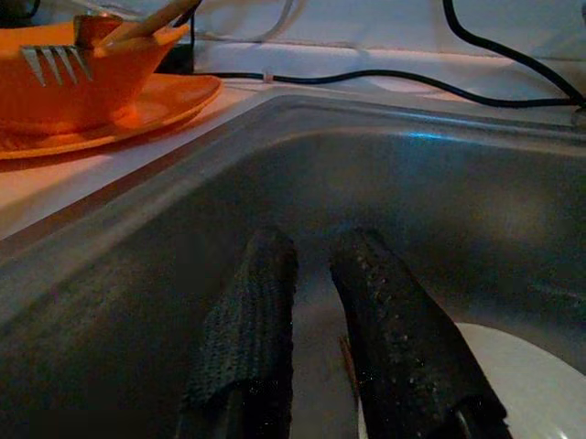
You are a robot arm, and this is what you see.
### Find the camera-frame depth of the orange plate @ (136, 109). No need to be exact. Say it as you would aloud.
Two hundred eighty-two millimetres.

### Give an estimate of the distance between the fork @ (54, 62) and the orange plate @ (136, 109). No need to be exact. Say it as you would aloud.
Eighty-seven millimetres.

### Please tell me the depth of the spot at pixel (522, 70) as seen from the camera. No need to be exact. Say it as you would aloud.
Two hundred ninety-three millimetres.

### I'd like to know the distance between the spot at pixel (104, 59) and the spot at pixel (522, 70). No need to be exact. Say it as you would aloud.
Three hundred six millimetres.

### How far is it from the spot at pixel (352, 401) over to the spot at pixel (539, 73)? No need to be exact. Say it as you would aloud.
Two hundred eighty-six millimetres.

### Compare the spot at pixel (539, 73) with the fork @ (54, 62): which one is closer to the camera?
The fork @ (54, 62).

